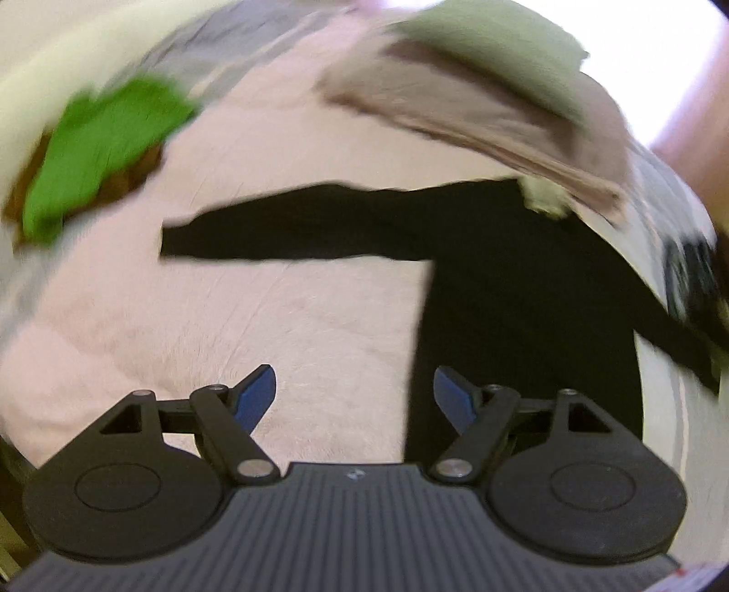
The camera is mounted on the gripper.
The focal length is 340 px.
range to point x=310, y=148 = 54.4 cm
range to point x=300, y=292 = 41.0 cm
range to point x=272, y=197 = 44.8 cm
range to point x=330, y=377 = 36.6 cm
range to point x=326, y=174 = 52.2 cm
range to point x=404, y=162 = 56.4 cm
